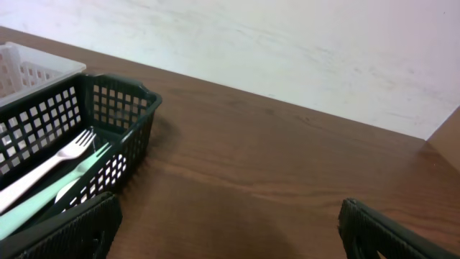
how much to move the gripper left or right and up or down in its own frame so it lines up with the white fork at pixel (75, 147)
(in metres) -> Shift 0.209 metres left and 0.084 metres down.
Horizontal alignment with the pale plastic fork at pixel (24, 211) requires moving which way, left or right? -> Hmm, left.
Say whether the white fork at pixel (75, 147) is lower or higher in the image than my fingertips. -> In the image, the white fork at pixel (75, 147) appears higher than the fingertips.
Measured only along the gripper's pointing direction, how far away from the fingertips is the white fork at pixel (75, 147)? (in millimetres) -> Roughly 203 millimetres ahead of the tips.
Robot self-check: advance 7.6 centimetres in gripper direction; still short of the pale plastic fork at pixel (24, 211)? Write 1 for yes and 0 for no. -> 1
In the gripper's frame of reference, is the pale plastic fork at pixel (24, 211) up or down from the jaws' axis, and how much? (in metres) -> The gripper should go 0.100 metres down.
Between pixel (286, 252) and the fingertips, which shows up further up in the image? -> In the image, the fingertips appear further up.
